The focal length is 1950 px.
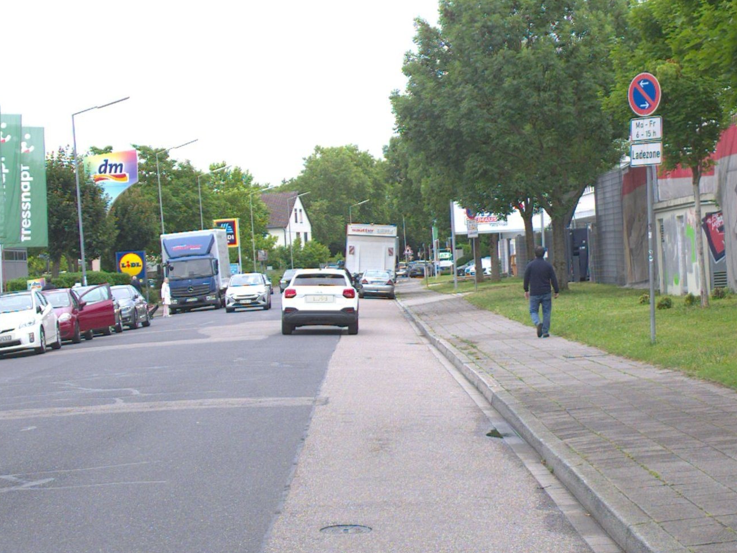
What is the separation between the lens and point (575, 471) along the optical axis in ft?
45.1

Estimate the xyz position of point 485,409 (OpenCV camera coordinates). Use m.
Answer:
(1.25, 1.41, 20.79)

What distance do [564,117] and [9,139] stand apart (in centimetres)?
1618

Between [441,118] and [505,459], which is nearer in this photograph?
[505,459]

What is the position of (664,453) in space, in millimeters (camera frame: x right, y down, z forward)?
(2109, 1253, 13881)

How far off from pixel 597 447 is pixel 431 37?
1874 inches

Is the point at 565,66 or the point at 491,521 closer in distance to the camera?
the point at 491,521

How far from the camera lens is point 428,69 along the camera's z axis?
6129 centimetres

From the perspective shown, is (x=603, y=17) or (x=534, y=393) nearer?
(x=534, y=393)

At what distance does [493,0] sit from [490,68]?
2148 millimetres

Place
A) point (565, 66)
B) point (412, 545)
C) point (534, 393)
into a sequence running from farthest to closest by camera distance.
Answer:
point (565, 66), point (534, 393), point (412, 545)

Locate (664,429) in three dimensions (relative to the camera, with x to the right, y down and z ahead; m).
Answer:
(2.38, 1.22, 15.66)

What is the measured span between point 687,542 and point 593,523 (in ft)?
6.45

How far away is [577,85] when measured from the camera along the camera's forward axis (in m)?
57.3

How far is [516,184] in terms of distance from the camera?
58312mm

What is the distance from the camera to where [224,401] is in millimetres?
22368

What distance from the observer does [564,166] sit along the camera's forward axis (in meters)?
58.1

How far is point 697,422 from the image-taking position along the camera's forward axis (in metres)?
16.0

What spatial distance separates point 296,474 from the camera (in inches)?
565

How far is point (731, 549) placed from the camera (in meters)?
9.33

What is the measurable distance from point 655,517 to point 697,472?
195 cm

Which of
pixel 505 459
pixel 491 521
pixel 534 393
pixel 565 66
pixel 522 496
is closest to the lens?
pixel 491 521

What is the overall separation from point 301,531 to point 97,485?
3.06 meters
